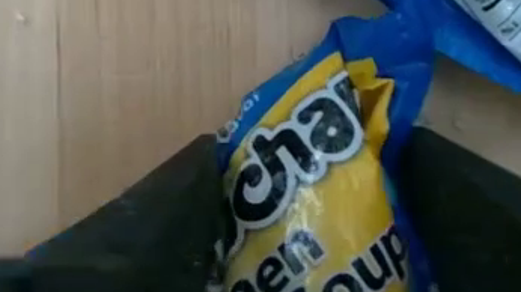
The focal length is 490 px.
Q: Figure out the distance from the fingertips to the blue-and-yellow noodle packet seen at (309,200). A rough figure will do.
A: 2 cm
